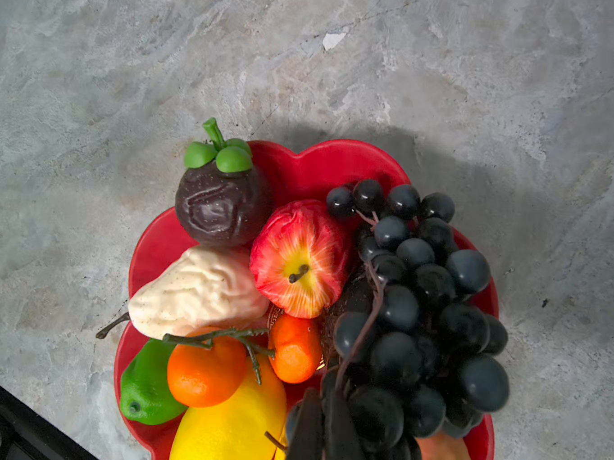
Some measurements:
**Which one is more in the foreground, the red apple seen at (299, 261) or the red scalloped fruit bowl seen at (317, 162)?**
the red apple

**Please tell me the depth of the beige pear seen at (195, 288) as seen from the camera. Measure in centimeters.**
19.5 centimeters

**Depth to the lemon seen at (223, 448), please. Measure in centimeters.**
17.9 centimeters

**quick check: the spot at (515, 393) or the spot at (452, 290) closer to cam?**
the spot at (452, 290)

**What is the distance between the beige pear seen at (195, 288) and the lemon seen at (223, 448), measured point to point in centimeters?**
8.9 centimeters

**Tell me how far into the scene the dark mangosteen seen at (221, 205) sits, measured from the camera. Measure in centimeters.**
18.1 centimeters

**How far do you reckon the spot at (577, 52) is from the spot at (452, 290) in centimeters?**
20.3 centimeters

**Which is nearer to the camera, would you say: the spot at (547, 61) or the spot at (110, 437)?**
the spot at (547, 61)

